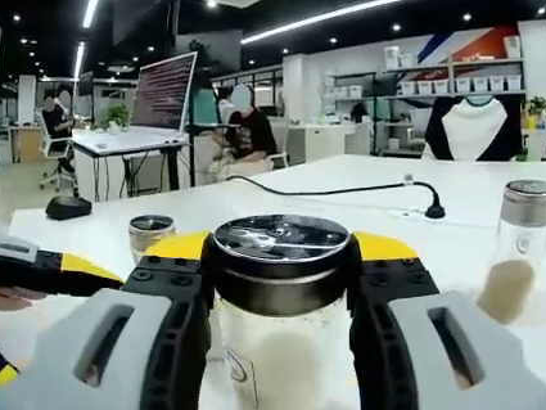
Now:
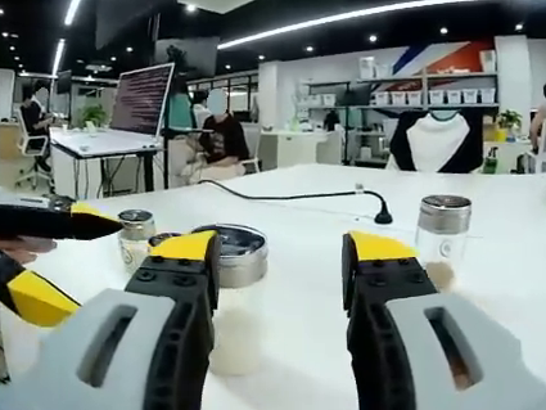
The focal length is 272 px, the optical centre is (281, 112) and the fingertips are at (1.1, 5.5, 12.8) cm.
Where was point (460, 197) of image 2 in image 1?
[545, 181]
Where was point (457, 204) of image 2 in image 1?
[544, 190]
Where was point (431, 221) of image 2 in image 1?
[515, 211]
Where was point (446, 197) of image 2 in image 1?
[531, 182]
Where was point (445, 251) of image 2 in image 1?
[522, 246]
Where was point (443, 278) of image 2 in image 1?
[523, 277]
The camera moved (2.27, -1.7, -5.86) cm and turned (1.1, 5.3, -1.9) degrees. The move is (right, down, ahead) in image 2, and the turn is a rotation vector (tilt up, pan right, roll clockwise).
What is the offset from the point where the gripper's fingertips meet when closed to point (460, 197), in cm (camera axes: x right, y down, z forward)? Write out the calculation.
Match in image 1: (545, 181)
Lens distortion: too large to triangulate
Estimated depth ≈ 22.1 cm
Right of the camera ≈ 18.1 cm
Down from the camera ≈ 8.6 cm
From the fingertips = (right, down, depth) - fingertips = (18.1, 8.6, 22.1) - (1.1, 5.5, 12.8) = (17.0, 3.1, 9.3) cm
Would the fingertips close on that exact spot? no
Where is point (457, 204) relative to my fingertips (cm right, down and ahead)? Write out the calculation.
Match in image 1: (544, 190)
Lens distortion: too large to triangulate
Estimated depth ≈ 20.2 cm
Right of the camera ≈ 16.2 cm
Down from the camera ≈ 8.5 cm
From the fingertips = (right, down, depth) - fingertips = (16.2, 8.5, 20.2) - (1.1, 5.5, 12.8) = (15.1, 3.0, 7.4) cm
Would the fingertips close on that exact spot? no
